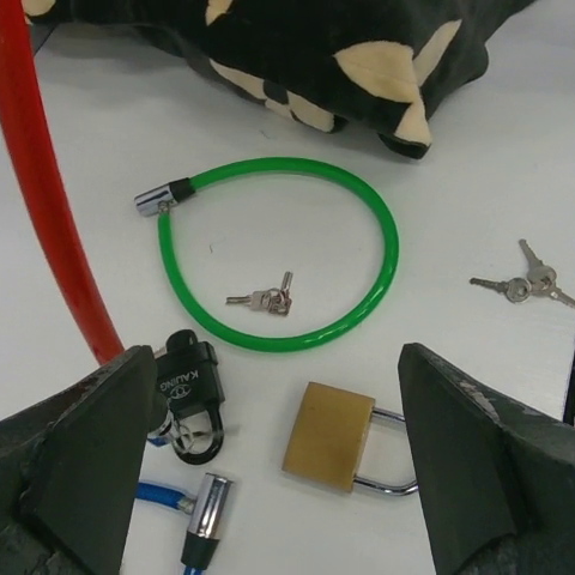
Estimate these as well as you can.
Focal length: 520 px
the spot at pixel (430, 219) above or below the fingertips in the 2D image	Above.
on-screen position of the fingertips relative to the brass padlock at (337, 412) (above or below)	Above.
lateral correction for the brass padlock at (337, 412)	Right.
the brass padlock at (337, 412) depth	367 mm.
